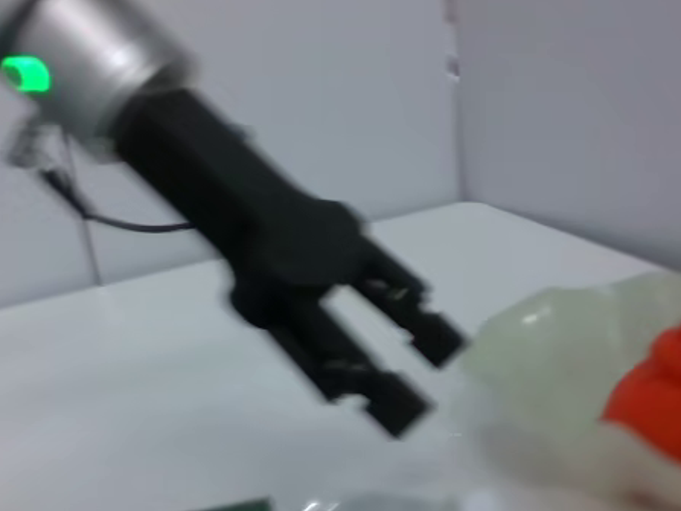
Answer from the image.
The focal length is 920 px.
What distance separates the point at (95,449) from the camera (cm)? 55.5 centimetres
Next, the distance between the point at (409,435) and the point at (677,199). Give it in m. 0.337 metres
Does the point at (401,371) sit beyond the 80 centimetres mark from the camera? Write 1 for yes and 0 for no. 0
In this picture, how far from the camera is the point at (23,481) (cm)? 52.7 centimetres
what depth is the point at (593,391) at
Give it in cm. 53.9 centimetres
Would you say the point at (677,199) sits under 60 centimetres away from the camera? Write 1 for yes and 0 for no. 0
